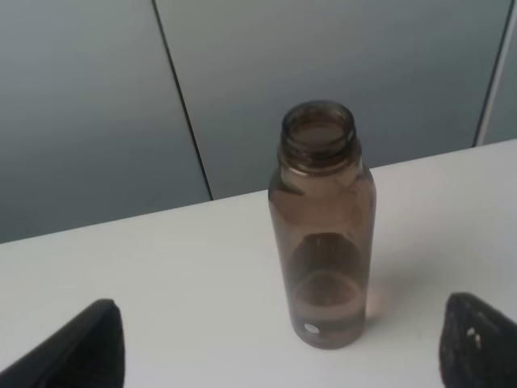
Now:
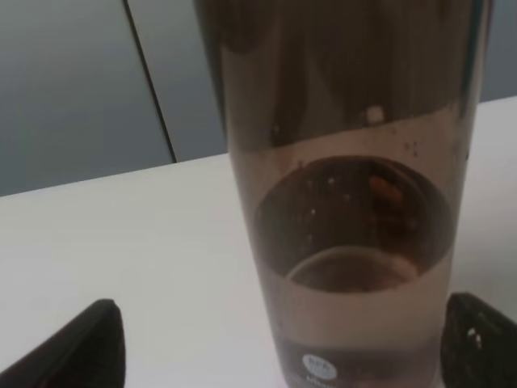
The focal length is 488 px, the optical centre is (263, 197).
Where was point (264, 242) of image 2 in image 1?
[292, 284]
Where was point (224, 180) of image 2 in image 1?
[252, 210]
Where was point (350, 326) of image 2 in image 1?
[325, 315]
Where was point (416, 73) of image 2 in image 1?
[348, 245]
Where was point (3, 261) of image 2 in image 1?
[131, 262]
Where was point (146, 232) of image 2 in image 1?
[211, 245]
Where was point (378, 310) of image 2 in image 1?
[335, 309]
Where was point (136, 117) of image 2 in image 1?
[180, 143]
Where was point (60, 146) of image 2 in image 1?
[126, 162]
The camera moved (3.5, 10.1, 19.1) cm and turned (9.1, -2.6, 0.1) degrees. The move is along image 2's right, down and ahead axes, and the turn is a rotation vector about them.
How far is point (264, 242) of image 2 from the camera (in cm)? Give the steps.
Match in image 1: (292, 284)
Lens distortion: small
Corrected for the turn = (292, 284) rotated by (-9.1, 2.6, -0.1) degrees = (316, 367)
Shift in y = 367 − 242 = 125 px
Pixels from centre = 367 − 197 = 170 px
Depth = (focal length × move down − pixels from centre × move ahead) / shift = (488 × 10.1 − 170 × 19.1) / 125 = (4928.8 − 3247) / 125 = 1681.8 / 125 = 13.5 cm
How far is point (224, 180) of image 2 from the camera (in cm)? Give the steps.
Match in image 1: (252, 210)
Lens distortion: small
Corrected for the turn = (252, 210) rotated by (-9.1, 2.6, -0.1) degrees = (274, 289)
Shift in y = 289 − 180 = 109 px
Pixels from centre = 289 − 197 = 92 px
Depth = (focal length × move down − pixels from centre × move ahead) / shift = (488 × 10.1 − 92 × 19.1) / 109 = (4928.8 − 1757.2) / 109 = 3171.6 / 109 = 29.1 cm
